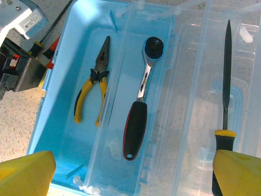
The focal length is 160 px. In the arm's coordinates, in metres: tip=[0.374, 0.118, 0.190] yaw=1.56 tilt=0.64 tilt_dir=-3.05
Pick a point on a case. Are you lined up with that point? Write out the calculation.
Case: at (53, 123)
Spot straight below the gripper: (139, 143)
Offset right in the picture ~ -0.134 m
Offset up in the picture ~ 0.026 m
Picture right, in the arm's axes = (cos(yaw), sin(yaw)) = (cos(1.56), sin(1.56)) = (0.011, 1.000)
Picture up, in the arm's axes = (-sin(yaw), cos(yaw)) = (-1.000, 0.011)
Move = offset right * picture right + offset up * picture up = -0.134 * (0.011, 1.000) + 0.026 * (-1.000, 0.011) = (-0.027, -0.134) m
Goal = tip + move = (0.374, 0.118) + (-0.027, -0.134) = (0.347, -0.016) m
Length of the move = sqrt((-0.027)**2 + (-0.134)**2) = 0.137 m
Lined up (within 0.02 m)? 0.137 >= 0.02, so no
